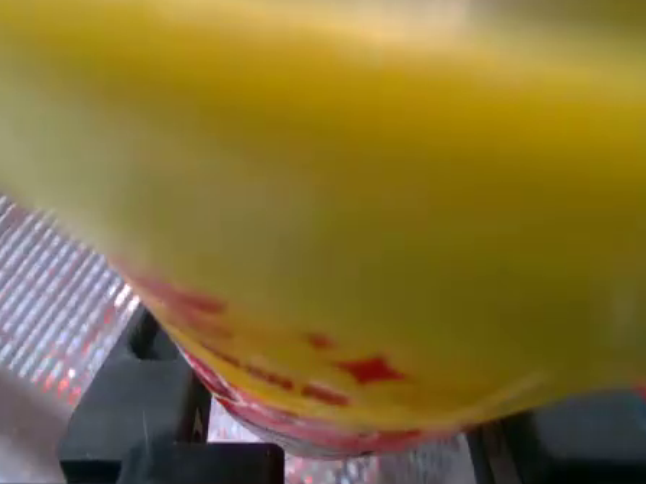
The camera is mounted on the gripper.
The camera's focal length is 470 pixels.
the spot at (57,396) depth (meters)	0.320
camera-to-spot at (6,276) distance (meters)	0.359
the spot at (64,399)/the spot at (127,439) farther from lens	spot at (64,399)
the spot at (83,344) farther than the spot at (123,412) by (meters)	0.276
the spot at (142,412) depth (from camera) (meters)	0.071
